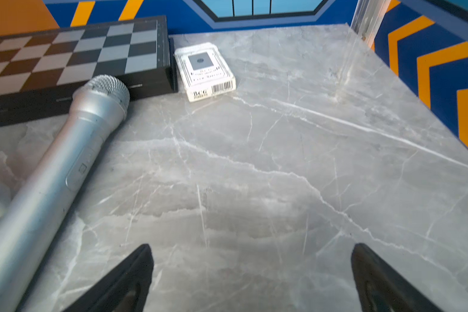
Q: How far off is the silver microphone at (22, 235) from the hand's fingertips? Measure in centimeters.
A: ~15.5 cm
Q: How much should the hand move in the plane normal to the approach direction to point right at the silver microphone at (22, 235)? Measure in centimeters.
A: left 15.0 cm; down 2.4 cm
